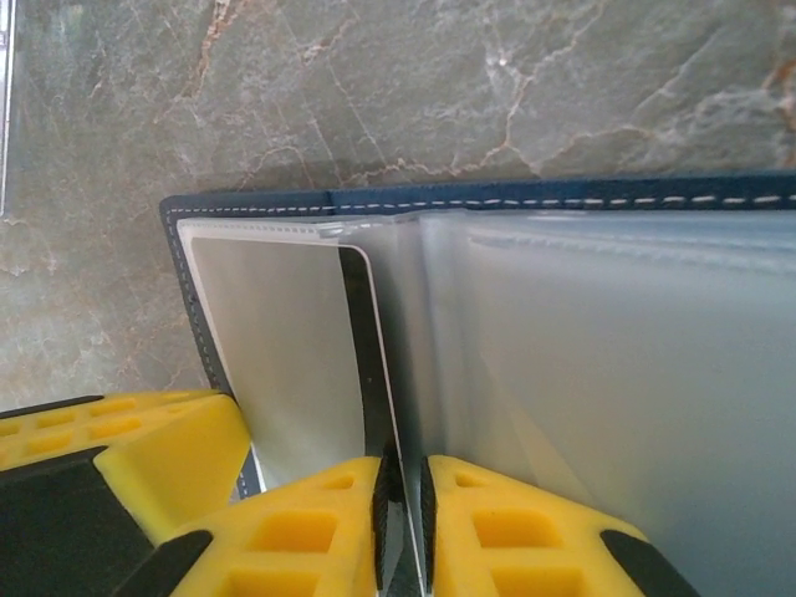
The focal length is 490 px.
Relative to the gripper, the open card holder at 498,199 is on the right.
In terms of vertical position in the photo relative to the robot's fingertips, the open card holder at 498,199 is further up.
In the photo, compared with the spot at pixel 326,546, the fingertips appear higher.
